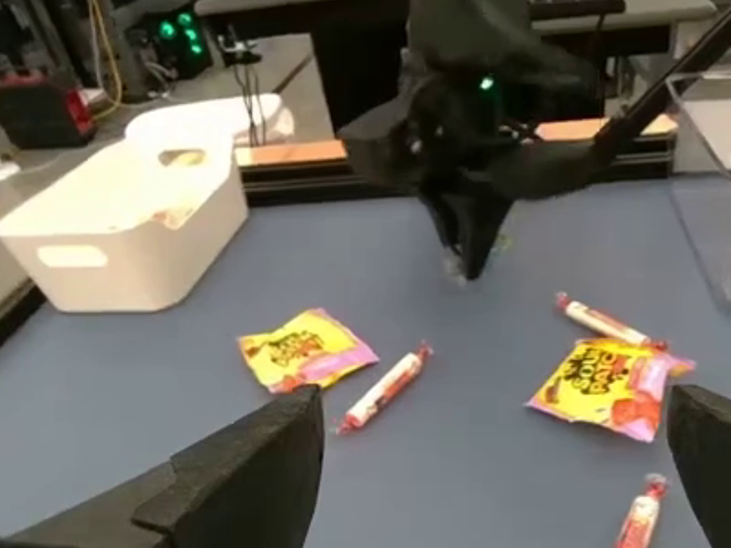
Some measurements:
(1) Once the photo is flipped top to bottom, which side of the frame holds the white bin seen at column 116, row 238, left or right?
Solution: left
(2) Does the white bin seen at column 116, row 238 appear somewhere other than left of the photo's centre?
Solution: no
